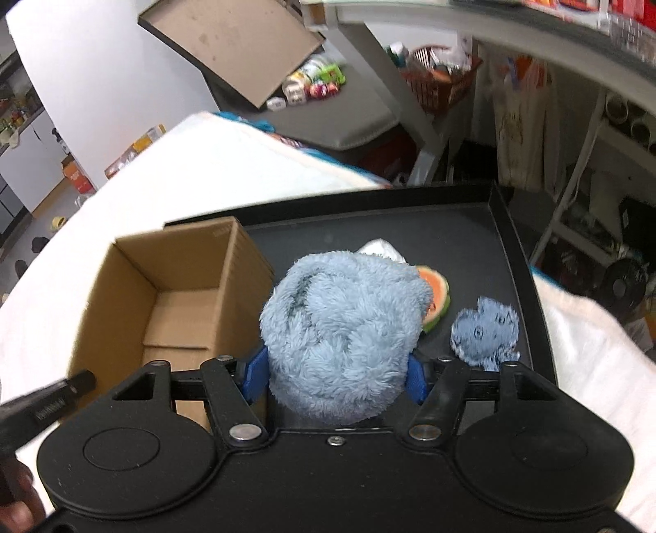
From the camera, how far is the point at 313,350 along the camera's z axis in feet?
0.357

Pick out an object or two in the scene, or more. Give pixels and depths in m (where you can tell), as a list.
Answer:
- black tray (463, 230): 0.282 m
- crumpled white wad (379, 248)
- burger plush (437, 293)
- small denim plush (486, 330): 0.208 m
- fluffy light-blue plush (342, 324): 0.110 m

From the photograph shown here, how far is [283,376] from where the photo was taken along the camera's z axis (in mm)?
111

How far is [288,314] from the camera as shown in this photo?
0.116 metres

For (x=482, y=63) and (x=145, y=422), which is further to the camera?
(x=482, y=63)

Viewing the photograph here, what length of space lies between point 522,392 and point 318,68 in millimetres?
760

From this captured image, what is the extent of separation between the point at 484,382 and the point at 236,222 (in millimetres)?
191

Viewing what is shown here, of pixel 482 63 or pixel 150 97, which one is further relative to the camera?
pixel 150 97

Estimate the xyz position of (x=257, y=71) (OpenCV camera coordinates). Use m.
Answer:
(-0.177, -0.451, 0.568)

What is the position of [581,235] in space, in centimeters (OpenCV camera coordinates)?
(47.3, -6.7, 44.5)

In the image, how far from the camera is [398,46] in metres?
0.378

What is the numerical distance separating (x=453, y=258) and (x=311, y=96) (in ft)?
1.698

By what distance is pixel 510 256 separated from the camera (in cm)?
25.1

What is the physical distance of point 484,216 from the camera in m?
0.286

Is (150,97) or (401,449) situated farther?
(150,97)

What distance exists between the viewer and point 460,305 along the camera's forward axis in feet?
0.797

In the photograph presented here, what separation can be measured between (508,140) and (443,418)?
54.6 cm

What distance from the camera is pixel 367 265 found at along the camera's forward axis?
122 mm
